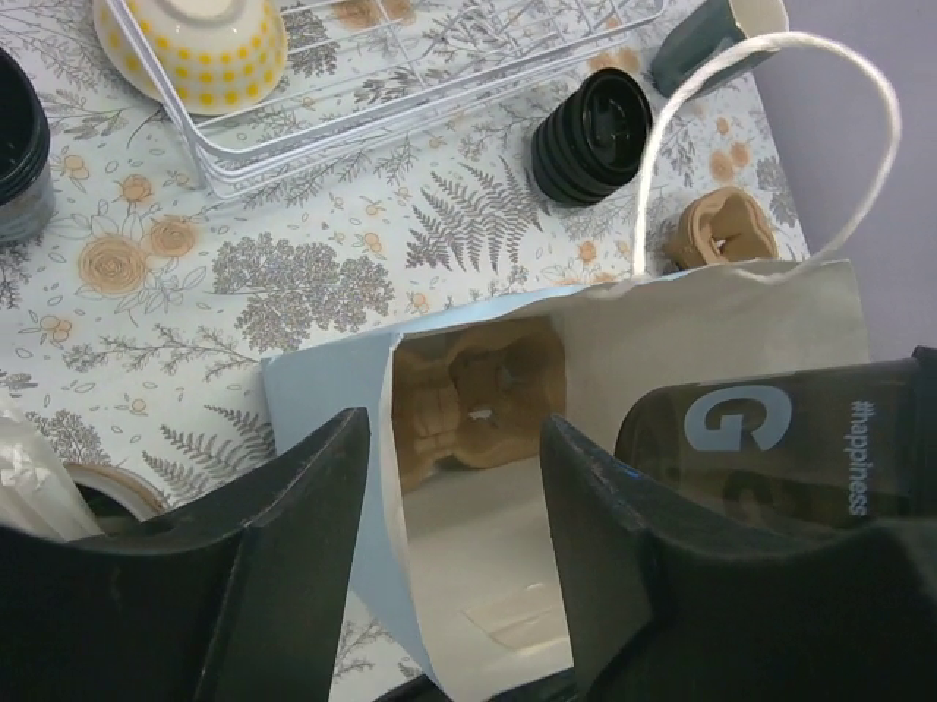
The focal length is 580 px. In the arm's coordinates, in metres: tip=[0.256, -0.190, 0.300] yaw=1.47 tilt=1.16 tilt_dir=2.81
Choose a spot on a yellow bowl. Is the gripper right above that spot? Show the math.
Yellow bowl: pixel (220, 50)
Spot straight below the gripper: (267, 465)
Error right in the image ≈ -0.061 m
Error up in the image ≈ 0.255 m
Image right, in the arm's axes = (cos(yaw), sin(yaw)) = (cos(1.47), sin(1.47)) = (0.101, 0.995)
Image up, in the arm's axes = (-sin(yaw), cos(yaw)) = (-0.995, 0.101)
Move = error right × image right + error up × image up = -0.061 × (0.101, 0.995) + 0.255 × (-0.995, 0.101) = (-0.260, -0.035) m
New position = tip + move = (0.256, -0.190) + (-0.260, -0.035) = (-0.004, -0.225) m
Length of the move = √((-0.260)² + (-0.035)²) = 0.262 m
Lined up (within 0.02 m)? 0.262 ≥ 0.02, so no
